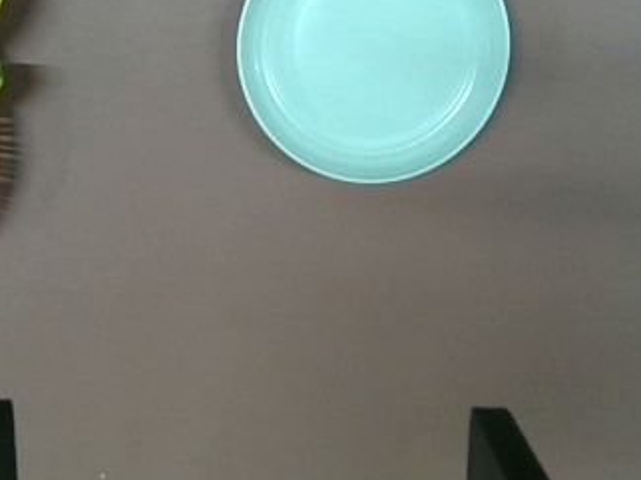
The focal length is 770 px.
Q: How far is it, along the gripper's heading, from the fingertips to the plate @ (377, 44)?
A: 42.6 centimeters.
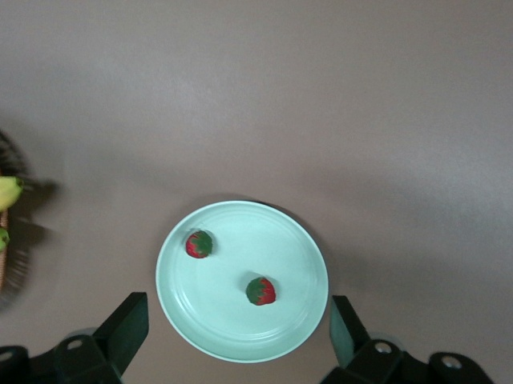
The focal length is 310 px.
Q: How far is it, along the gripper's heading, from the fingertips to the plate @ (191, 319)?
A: 20.8 centimeters.
